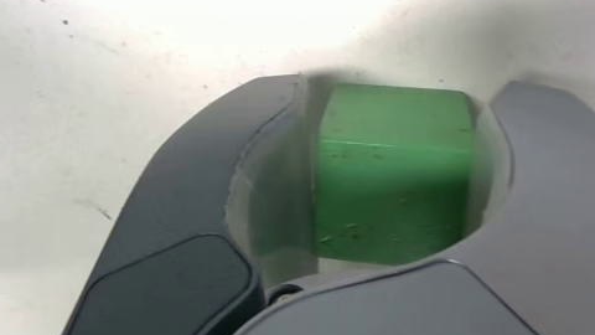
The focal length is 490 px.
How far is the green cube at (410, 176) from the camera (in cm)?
12.1
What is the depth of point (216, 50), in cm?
16.2
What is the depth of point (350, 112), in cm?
13.6
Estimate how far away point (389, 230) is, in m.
0.127
